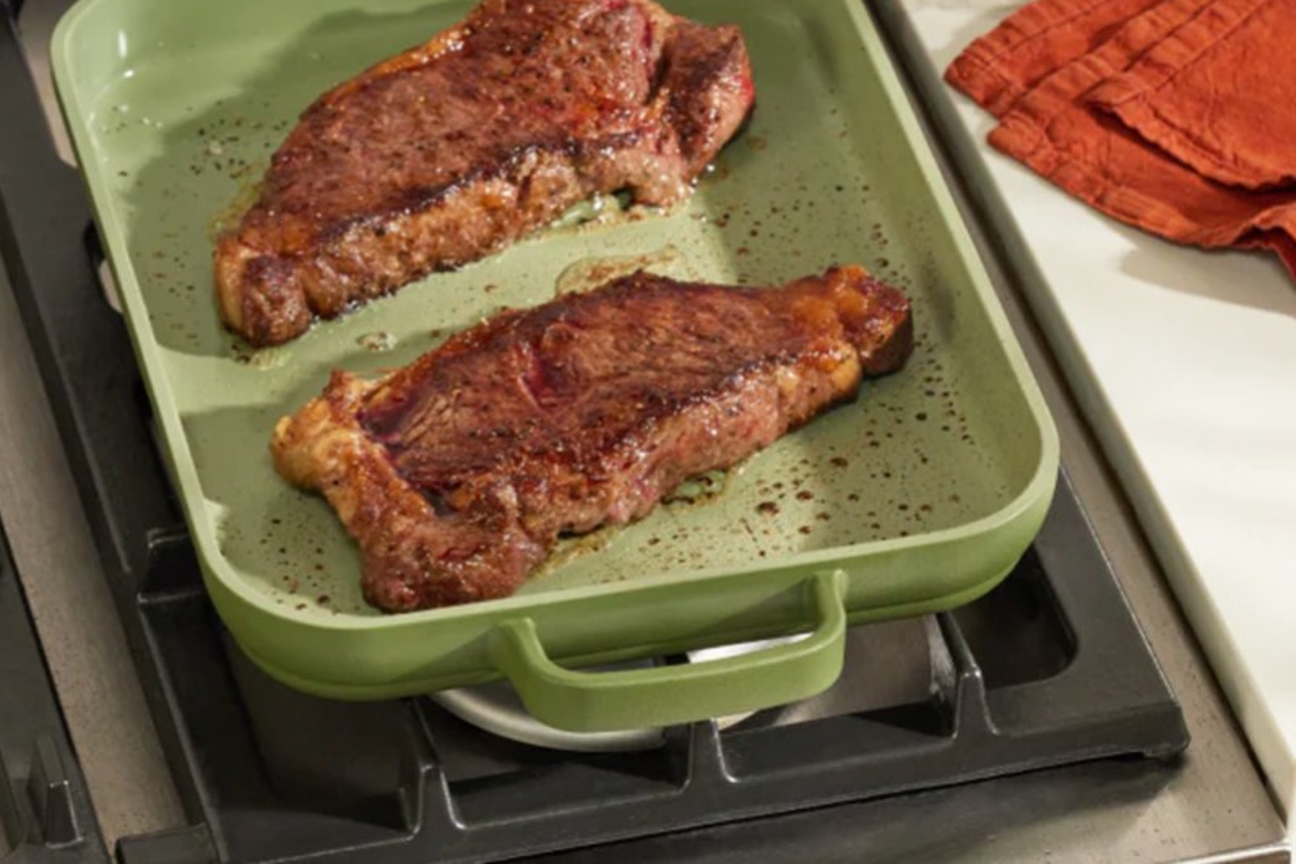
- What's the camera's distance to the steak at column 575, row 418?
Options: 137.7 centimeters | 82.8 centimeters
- 137.7 centimeters
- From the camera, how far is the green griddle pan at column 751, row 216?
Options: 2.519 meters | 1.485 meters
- 1.485 meters
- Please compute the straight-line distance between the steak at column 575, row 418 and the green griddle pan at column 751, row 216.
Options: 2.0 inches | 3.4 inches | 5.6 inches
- 5.6 inches
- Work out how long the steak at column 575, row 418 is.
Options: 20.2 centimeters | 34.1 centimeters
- 20.2 centimeters
